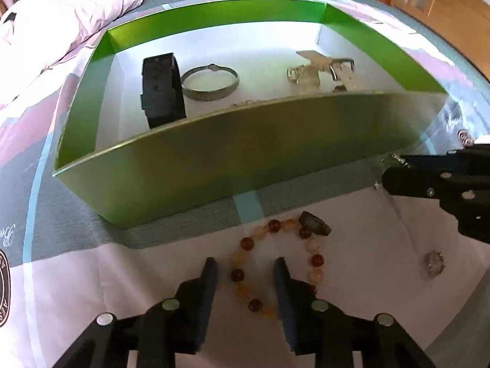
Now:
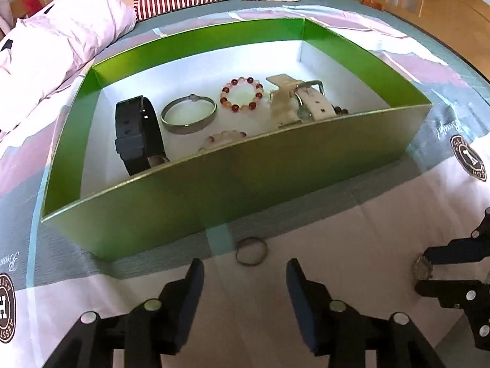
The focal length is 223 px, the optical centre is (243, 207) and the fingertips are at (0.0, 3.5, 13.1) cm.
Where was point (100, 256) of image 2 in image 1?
[113, 222]
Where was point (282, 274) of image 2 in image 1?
[310, 247]
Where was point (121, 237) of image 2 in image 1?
[138, 200]
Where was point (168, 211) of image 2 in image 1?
[191, 173]
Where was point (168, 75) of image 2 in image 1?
[183, 45]
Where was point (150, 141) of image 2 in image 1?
[178, 100]
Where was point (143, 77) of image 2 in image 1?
[157, 45]
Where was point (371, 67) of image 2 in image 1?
[389, 53]
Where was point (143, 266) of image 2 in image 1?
[162, 234]
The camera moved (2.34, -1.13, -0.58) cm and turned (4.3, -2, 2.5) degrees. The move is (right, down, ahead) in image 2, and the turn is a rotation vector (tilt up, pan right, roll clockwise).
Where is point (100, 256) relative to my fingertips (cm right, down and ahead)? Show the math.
Match in image 1: (113, 222)
Lens distortion: too large to triangulate
Depth ≈ 12.8 cm
Right of the camera ≈ -9.9 cm
Down from the camera ≈ 3.4 cm
Offset = (right, down, depth) − fingertips = (-9.9, 3.4, 12.8) − (0.0, 3.5, 13.1) = (-9.9, -0.1, -0.3) cm
Between the fingers? no
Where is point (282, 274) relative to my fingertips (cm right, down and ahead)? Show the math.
Match in image 1: (310, 247)
Lens distortion: small
Without the rotation = (310, 247) rotated by (-4.3, 2, -2.5) degrees = (322, 262)
Parallax in x = 322 − 282 = 40 px
Pixels from centre = 322 − 243 = 79 px
Depth = (focal length × move right − pixels from centre × move ahead) / parallax = (223 × 2.34 − 79 × (-0.58)) / 40 = (521.82 − (-45.82)) / 40 = 567.64 / 40 = 14.2 cm
Right of the camera ≈ 2.6 cm
Down from the camera ≈ 4.5 cm
Offset = (right, down, depth) − fingertips = (2.6, 4.5, 14.2) − (0.0, 3.5, 13.1) = (2.6, 1.0, 1.1) cm
Between the fingers? maybe
